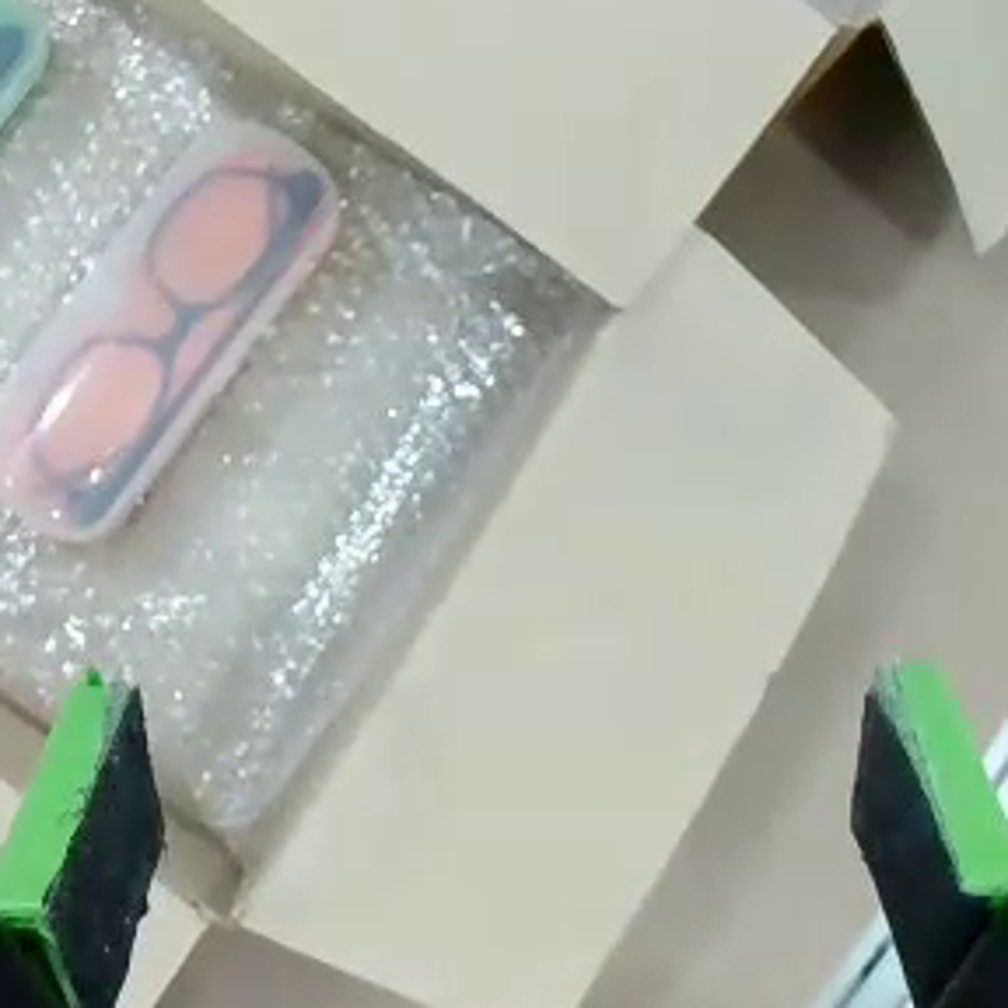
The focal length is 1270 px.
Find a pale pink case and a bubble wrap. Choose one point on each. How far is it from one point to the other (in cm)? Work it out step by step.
Pale pink case: at (117, 379), depth ≈ 43.4 cm
Bubble wrap: at (288, 537), depth ≈ 44.6 cm
Gap across the image ≈ 8.2 cm
Depth gap = 44.6 - 43.4 = 1.2 cm
Total distance = √(gap across the image² + depth gap²) = √(8.2² + 1.2²) = 8.3 cm
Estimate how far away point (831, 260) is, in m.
0.486
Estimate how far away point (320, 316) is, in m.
0.463
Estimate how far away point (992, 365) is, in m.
0.483
